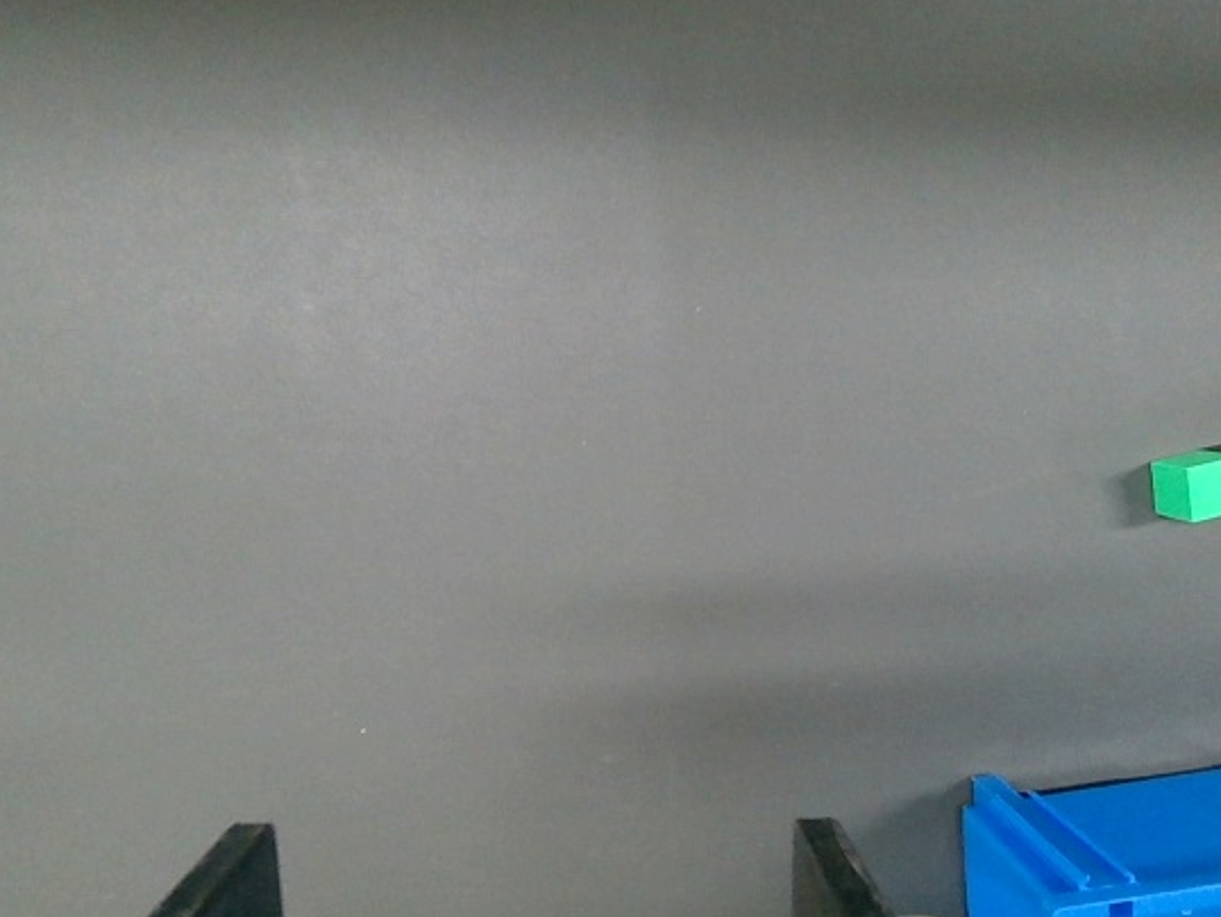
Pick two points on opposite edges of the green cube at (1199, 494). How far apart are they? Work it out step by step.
Real size ≈ 4.2 cm
Opposite edges: (1196, 453), (1202, 521)
Apparent size = sqrt((1202 - 1196)^2 + (521 - 453)^2) = 68 px
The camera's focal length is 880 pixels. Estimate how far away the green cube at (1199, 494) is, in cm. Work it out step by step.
Depth = focal length * real size / apparent size = 880 * 4.2 / 68 = 54.4 cm
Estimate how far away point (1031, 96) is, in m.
0.52
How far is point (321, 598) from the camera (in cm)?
55.4
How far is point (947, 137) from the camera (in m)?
0.52
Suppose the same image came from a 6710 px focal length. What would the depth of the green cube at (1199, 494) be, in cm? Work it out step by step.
Depth = focal length * real size / apparent size = 6710 * 4.2 / 68 = 414.4 cm
